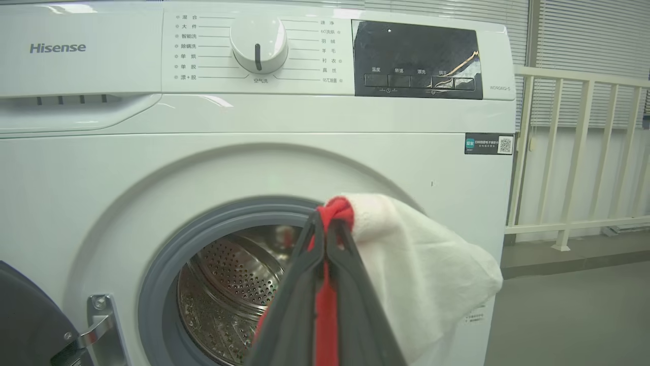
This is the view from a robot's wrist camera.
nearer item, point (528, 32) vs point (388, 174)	point (388, 174)
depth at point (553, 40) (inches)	43.1
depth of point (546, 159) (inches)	46.5
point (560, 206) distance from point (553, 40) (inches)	32.3
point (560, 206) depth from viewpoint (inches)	48.9
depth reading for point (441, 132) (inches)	10.6
